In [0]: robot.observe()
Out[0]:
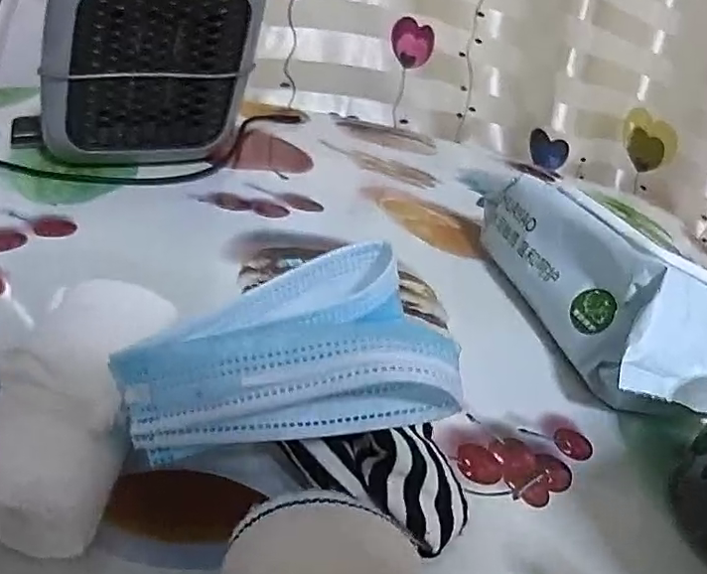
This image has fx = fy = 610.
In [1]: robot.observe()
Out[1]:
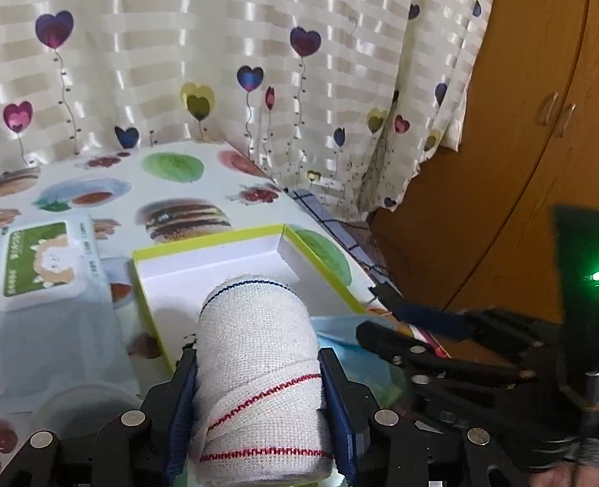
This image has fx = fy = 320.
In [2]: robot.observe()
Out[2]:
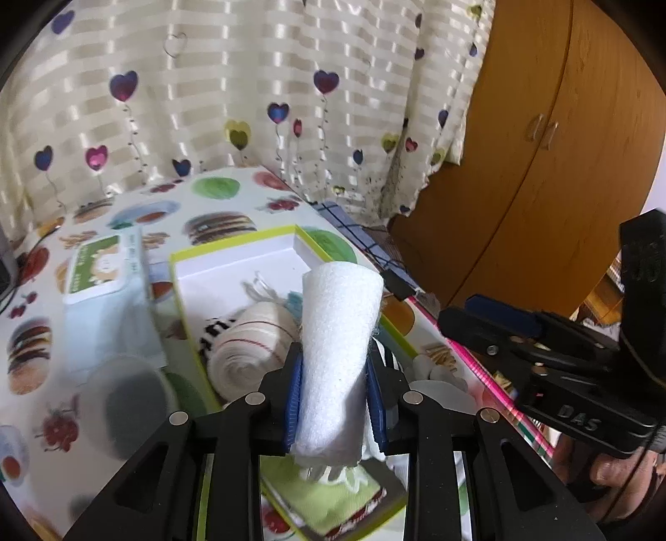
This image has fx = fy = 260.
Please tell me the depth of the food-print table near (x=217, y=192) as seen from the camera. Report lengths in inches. 15.2
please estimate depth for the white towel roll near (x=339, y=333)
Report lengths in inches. 4.2
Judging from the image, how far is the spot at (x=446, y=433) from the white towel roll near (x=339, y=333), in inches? 2.4
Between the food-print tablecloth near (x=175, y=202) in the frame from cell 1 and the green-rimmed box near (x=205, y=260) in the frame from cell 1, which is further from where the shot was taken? food-print tablecloth
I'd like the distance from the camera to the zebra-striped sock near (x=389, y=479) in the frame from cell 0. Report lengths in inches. 6.3
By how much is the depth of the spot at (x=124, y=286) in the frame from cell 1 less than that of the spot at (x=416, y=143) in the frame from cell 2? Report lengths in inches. 18.0
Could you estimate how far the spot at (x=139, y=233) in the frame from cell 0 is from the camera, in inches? 10.9
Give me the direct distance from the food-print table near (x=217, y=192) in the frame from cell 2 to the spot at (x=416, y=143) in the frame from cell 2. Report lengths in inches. 24.7
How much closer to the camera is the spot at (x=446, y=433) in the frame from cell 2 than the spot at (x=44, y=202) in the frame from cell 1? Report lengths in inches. 9.2
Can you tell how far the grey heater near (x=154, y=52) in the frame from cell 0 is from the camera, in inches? 11.9
